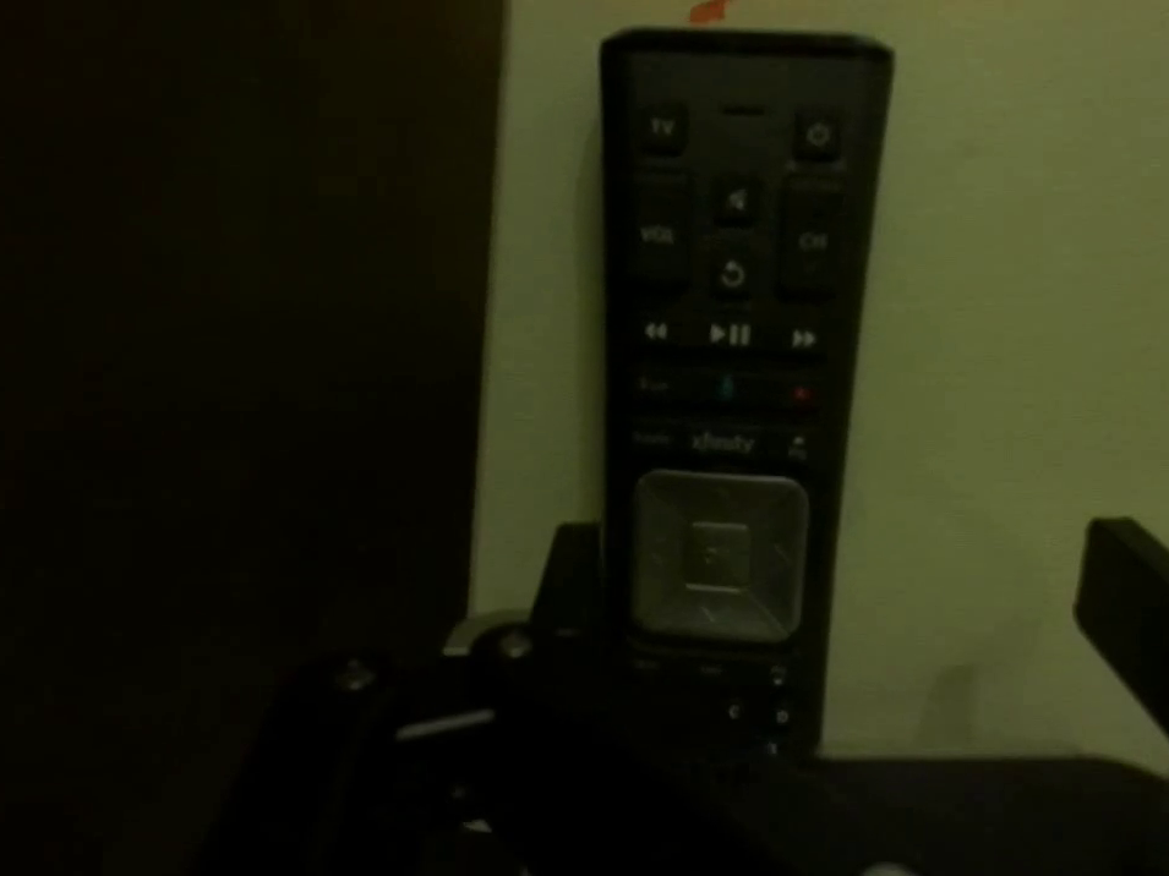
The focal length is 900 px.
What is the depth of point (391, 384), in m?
0.193
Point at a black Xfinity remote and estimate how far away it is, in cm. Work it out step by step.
Position in the image: (744, 111)
Opposite edges: (609, 386), (850, 396)
Size in pixels = sqrt((850 - 609)^2 + (396 - 386)^2) = 241 px
Real size: about 4.2 cm
Distance from the camera = focal length * real size / size in pixels = 900 * 4.2 / 241 = 15.7 cm
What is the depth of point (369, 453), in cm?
19.8
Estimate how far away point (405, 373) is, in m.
0.192
